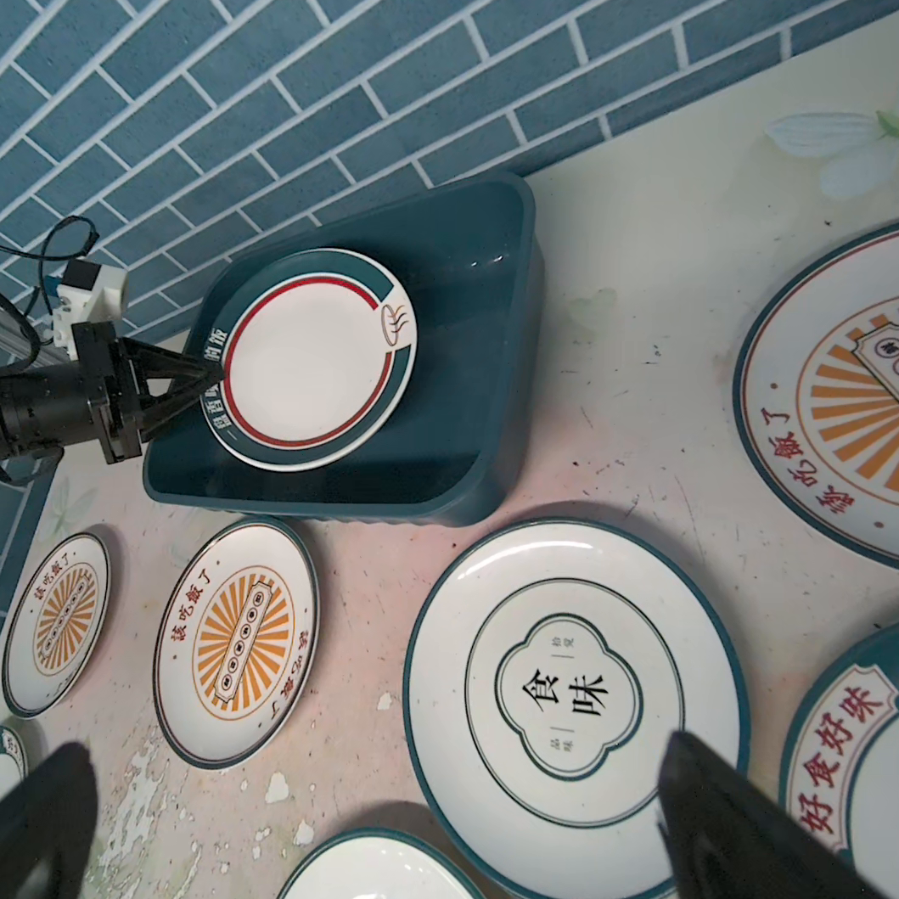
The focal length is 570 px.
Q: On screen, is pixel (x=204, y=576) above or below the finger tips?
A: above
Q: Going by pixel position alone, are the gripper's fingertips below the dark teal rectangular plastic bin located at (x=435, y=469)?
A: yes
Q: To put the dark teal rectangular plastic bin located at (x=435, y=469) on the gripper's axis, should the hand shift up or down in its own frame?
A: down
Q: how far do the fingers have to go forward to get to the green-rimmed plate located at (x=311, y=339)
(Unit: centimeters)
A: 40
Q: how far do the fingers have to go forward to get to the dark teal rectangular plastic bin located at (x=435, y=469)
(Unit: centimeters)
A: 31
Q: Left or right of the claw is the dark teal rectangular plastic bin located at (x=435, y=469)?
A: right
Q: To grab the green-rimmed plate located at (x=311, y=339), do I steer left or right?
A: left
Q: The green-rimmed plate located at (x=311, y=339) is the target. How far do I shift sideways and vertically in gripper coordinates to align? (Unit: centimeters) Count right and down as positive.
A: -4, 6
